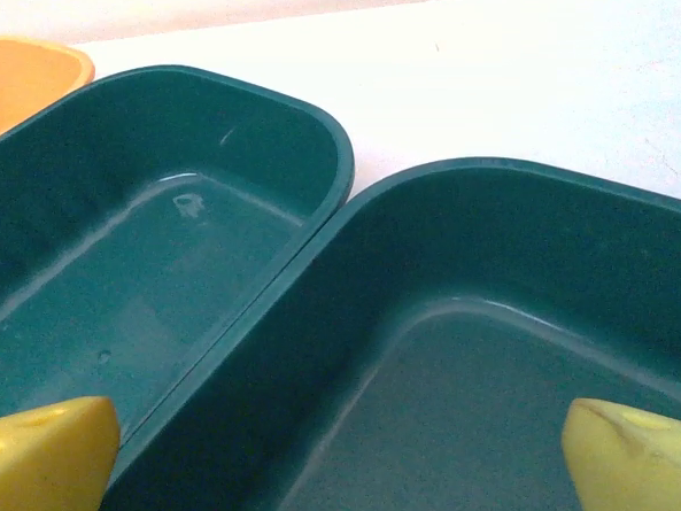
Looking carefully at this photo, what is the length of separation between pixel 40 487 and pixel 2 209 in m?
0.184

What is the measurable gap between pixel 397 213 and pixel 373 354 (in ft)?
0.187

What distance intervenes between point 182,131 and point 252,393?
0.165 meters

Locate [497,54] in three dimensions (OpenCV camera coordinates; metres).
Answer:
(0.107, -0.137, 0.308)

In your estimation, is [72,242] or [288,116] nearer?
[288,116]

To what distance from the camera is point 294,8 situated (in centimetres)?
40.4

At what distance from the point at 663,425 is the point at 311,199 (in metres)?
0.163

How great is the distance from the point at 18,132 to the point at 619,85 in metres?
0.321

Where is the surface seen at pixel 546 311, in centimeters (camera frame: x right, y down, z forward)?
(7.8, 2.1, 17.2)

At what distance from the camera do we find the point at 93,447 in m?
0.086

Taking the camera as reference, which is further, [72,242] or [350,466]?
[72,242]

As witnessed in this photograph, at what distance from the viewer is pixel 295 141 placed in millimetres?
197

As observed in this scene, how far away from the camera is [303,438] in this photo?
157 mm

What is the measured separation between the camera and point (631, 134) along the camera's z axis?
23.9 centimetres

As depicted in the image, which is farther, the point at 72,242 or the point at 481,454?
the point at 72,242

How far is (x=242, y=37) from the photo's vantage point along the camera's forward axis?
15.17 inches

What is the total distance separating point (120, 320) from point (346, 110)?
7.26 inches

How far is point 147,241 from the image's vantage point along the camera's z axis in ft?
0.775

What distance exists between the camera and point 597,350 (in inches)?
6.42

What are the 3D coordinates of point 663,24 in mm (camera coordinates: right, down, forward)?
(212, -152, 299)

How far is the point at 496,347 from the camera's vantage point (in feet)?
0.563

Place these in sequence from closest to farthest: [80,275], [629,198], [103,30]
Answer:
[629,198] < [80,275] < [103,30]

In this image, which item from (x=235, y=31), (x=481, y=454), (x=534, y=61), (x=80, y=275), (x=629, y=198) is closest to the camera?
(x=629, y=198)
